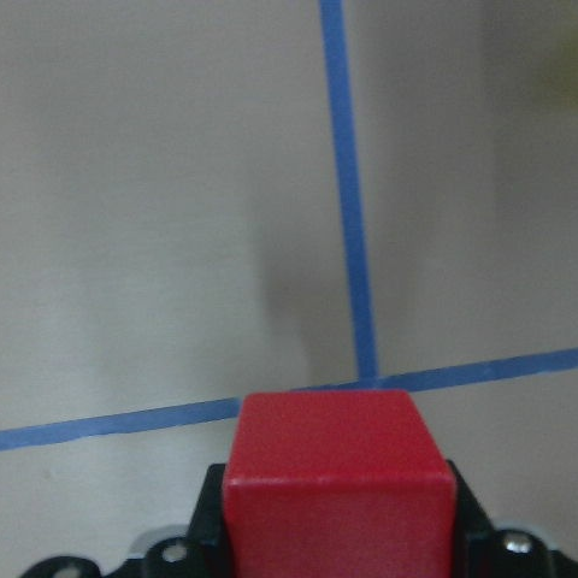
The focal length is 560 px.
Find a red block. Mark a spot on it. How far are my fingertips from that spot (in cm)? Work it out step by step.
Where the fingertips would meet: pixel (328, 491), depth ≈ 16.0 cm
Red block: pixel (341, 483), depth ≈ 12.0 cm
Ahead = object depth - fingertip depth = 12.0 - 16.0 = -4.0 cm
Right of the fingertips ≈ 0.0 cm
Down from the fingertips ≈ -1.6 cm
Straight-line distance = sqrt(ahead^2 + right^2 + down^2) = sqrt((-4.0)^2 + 0.0^2 + (-1.6)^2) = 4.3 cm
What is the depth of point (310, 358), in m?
0.26
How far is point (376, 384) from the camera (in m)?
0.26
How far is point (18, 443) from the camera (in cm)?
26.3
